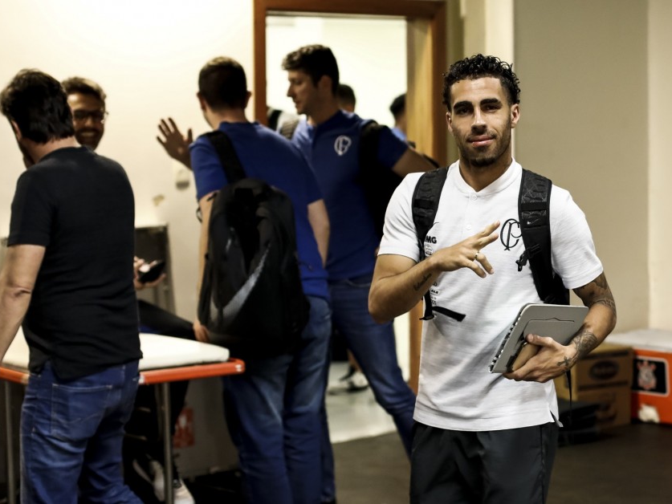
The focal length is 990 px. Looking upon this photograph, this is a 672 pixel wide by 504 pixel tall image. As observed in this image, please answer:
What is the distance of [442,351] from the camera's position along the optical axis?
2229 millimetres

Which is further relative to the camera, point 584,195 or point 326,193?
point 584,195

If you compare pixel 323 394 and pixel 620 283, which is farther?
pixel 620 283

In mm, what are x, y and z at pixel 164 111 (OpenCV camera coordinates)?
(-738, -602, 4261)

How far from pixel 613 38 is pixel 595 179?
0.79m

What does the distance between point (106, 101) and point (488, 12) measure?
2.04 m

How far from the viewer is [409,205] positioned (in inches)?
89.4

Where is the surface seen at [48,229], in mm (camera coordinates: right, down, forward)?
(-743, -59, 2562)

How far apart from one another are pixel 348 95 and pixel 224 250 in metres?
2.40

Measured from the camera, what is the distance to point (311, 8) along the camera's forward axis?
4.68 meters

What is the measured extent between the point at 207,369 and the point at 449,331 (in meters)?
1.21

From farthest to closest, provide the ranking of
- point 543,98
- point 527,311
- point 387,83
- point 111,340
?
point 387,83 > point 543,98 > point 111,340 > point 527,311

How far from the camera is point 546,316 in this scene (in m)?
2.05

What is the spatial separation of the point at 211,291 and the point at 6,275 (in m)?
0.90

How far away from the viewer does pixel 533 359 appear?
2073mm

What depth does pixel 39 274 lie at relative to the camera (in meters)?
2.63

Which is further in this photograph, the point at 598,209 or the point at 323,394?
the point at 598,209

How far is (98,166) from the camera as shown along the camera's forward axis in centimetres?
269

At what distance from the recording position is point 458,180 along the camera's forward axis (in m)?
2.25

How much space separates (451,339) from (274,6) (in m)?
2.72

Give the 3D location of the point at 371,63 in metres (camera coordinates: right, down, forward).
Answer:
(0.30, -1.58, 8.30)

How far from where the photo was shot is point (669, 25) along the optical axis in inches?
222

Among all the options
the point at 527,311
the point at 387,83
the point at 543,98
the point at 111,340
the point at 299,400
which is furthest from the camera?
the point at 387,83
